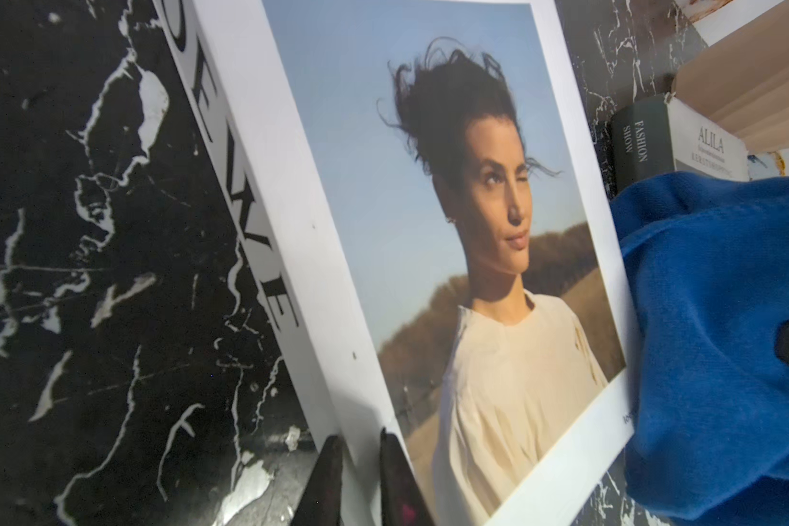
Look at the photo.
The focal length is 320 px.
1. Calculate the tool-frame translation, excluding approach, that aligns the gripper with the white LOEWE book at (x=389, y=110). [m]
To center the white LOEWE book at (x=389, y=110) on the tool axis, the gripper moves 0.009 meters right and 0.084 meters up.
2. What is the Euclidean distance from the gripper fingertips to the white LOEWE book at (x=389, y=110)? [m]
The fingertips are 0.105 meters from the white LOEWE book at (x=389, y=110).
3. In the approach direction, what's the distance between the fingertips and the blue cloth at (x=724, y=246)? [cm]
It's 8.9 centimeters.
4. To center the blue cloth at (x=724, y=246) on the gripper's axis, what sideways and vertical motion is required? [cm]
The alignment correction needed for the blue cloth at (x=724, y=246) in the end effector's frame is 18.5 centimeters right and 2.4 centimeters up.
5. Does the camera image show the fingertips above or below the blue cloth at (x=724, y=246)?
The fingertips appear below the blue cloth at (x=724, y=246) in the camera image.
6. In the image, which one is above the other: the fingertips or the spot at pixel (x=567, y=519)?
In the image, the fingertips are above the spot at pixel (x=567, y=519).
